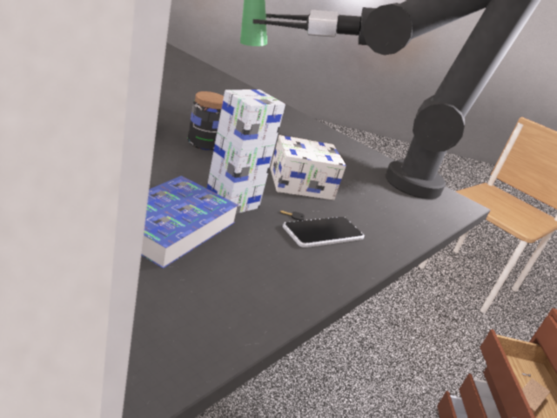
[request] Give me the depth of the jar at <204, 120>.
[reply] The camera is 100.0 cm from the jar at <204, 120>.
[request] For this image, determine the depth of pixel <432, 26>.
[reply] It's 102.6 cm away.
[request] Please report the distance between the lens and the box at <244, 146>.
[reply] 76.5 cm.
[request] Which one is farther, camera-wise: the phone at <322, 232> or pixel <347, 174>?
[reply] Pixel <347, 174>, I'd say.
[request] How much more distant than pixel <35, 277> is pixel <284, 163>?
[reply] That's about 53.2 cm.
